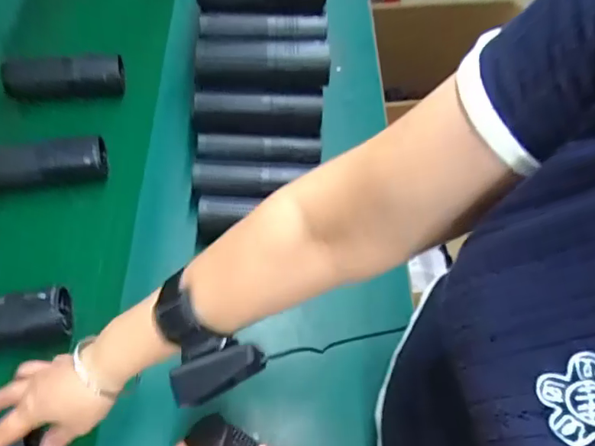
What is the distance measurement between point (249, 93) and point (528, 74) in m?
0.430

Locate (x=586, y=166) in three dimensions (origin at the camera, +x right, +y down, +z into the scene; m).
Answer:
(0.117, -0.023, 0.206)

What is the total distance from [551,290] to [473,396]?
2.45 inches

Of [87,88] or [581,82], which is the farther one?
[87,88]

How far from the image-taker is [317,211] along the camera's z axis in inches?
12.79

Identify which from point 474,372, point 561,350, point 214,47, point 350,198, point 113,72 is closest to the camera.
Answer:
point 561,350

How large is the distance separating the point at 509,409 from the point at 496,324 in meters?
0.035

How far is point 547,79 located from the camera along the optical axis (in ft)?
0.731

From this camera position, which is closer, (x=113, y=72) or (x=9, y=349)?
(x=9, y=349)

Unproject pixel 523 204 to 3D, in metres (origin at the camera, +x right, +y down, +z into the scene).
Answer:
(0.102, -0.009, 0.228)

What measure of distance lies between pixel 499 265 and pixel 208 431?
278mm

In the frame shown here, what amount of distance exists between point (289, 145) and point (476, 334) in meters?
0.465

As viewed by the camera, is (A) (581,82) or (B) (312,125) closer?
(A) (581,82)

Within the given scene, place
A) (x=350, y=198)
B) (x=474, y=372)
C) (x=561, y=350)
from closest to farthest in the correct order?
(x=561, y=350) < (x=474, y=372) < (x=350, y=198)

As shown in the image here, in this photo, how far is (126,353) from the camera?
0.387 meters

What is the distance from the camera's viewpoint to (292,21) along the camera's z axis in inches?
25.55

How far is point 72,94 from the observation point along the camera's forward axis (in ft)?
2.437

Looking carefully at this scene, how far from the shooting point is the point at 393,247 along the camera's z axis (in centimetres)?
32.1

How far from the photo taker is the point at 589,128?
0.688 ft

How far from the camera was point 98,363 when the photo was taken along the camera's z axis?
391mm

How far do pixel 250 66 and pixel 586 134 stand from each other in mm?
457

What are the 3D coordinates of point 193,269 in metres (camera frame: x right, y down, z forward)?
(-0.079, 0.034, 0.370)

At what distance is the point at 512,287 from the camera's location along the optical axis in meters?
0.221
